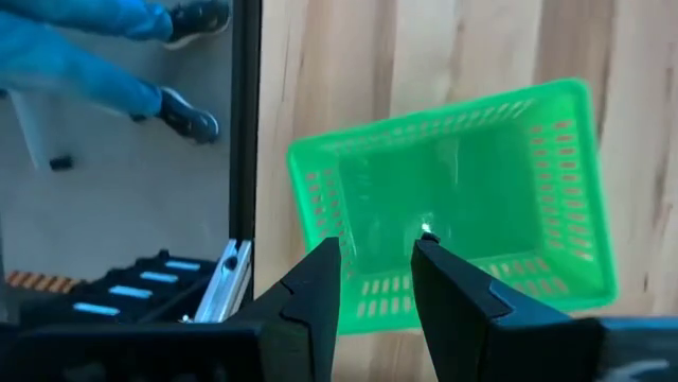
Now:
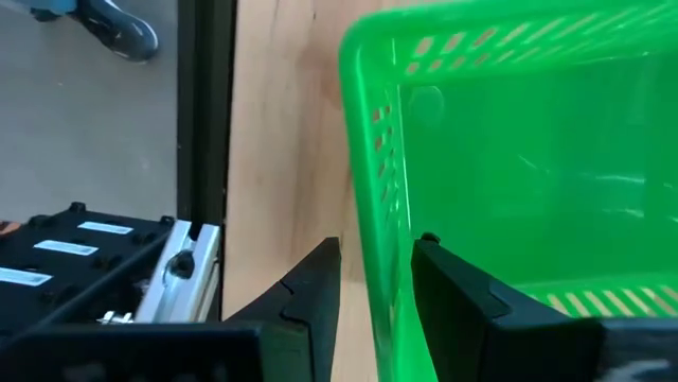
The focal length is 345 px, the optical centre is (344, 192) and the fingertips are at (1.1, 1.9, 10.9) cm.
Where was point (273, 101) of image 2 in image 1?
[278, 170]
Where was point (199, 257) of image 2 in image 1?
[240, 258]
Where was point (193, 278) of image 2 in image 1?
[235, 271]
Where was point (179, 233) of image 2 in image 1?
[230, 247]
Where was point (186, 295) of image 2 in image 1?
[231, 282]
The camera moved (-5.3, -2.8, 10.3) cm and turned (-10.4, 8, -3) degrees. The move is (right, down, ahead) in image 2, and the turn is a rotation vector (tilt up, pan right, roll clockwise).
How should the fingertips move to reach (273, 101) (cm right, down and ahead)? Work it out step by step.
In image 1: (278, 170)
Lens distortion: small
Corrected for the turn = (278, 170) rotated by (10.4, -8, 3) degrees = (226, 98)
Disparity in x = 226 - 273 = -47 px
Pixels from centre = 226 - 344 = -118 px
Depth = (focal length · move right - pixels from centre · move ahead) / disparity = (345 · (-5.3) - (-118) · 10.3) / (-47) = (-1828.5 - (-1215.4)) / (-47) = -613.1 / (-47) = 13.0 cm
Right of the camera = (x - centre x) · depth / focal length = (273 - 344) · 13.0 / 345 = -2.7 cm
Down from the camera = (y - centre y) · depth / focal length = (101 - 192) · 13.0 / 345 = -3.4 cm
From the fingertips = (right, down, depth) - fingertips = (-2.7, -3.4, 13.0) - (1.1, 1.9, 10.9) = (-3.8, -5.3, 2.1) cm
Between the fingers? no
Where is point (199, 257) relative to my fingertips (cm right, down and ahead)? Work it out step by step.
In image 1: (240, 258)
Lens distortion: small
Corrected for the turn = (240, 258) rotated by (10.4, -8, 3) degrees = (185, 189)
Disparity in y = 189 - 257 = -68 px
Pixels from centre = 189 - 192 = -3 px
Depth = (focal length · move down - pixels from centre · move ahead) / disparity = (345 · (-2.8) - (-3) · 10.3) / (-68) = (-966 - (-30.9)) / (-68) = -935.1 / (-68) = 13.8 cm
Right of the camera = (x - centre x) · depth / focal length = (199 - 344) · 13.8 / 345 = -5.8 cm
Down from the camera = (y - centre y) · depth / focal length = (257 - 192) · 13.8 / 345 = 2.6 cm
From the fingertips = (right, down, depth) - fingertips = (-5.8, 2.6, 13.8) - (1.1, 1.9, 10.9) = (-6.9, 0.7, 2.9) cm
Between the fingers? no
